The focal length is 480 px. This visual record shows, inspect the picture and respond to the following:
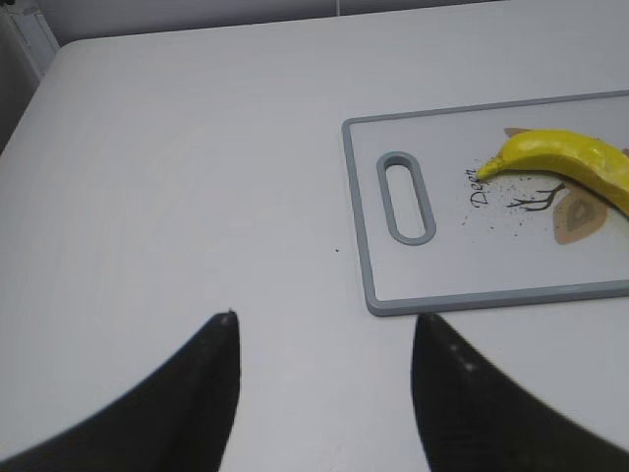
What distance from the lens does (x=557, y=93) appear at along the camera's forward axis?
51.6cm

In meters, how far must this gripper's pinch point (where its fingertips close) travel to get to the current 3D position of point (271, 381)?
0.24

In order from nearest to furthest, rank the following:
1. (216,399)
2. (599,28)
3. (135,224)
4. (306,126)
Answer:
(216,399) → (135,224) → (306,126) → (599,28)

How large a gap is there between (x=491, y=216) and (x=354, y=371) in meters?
0.18

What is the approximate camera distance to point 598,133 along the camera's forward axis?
47.1 centimetres

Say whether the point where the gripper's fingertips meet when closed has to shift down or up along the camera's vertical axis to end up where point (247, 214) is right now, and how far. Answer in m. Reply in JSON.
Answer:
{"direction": "up", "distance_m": 0.038}

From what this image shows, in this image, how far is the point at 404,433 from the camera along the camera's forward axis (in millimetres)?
318

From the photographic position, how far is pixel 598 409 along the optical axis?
0.32 metres

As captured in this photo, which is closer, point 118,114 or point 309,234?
point 309,234

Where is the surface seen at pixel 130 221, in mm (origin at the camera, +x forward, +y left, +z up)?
(447, 173, 0)

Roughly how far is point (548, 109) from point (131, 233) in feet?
1.41

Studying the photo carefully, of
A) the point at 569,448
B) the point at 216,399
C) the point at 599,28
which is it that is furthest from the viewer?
the point at 599,28

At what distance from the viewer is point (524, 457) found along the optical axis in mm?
63

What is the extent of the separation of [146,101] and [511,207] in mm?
411

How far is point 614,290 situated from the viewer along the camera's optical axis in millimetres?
368

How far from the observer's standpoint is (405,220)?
0.42 m

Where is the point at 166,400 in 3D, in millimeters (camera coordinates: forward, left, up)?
(79, 24, -29)

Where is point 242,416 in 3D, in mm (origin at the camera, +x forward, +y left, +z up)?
(332, 52, -133)

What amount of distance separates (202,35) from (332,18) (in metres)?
0.17

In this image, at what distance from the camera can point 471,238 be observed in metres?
0.40

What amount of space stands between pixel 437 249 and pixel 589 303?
11.7 centimetres

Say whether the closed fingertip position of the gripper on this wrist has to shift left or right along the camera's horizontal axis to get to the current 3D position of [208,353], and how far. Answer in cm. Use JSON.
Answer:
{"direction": "left", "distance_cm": 2.3}

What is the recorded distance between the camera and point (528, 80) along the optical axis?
1.750 ft

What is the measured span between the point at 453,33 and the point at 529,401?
59.8cm

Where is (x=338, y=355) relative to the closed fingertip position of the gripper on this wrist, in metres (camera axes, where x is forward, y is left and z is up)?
(0.234, -0.013, -0.066)

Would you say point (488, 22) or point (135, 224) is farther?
point (488, 22)
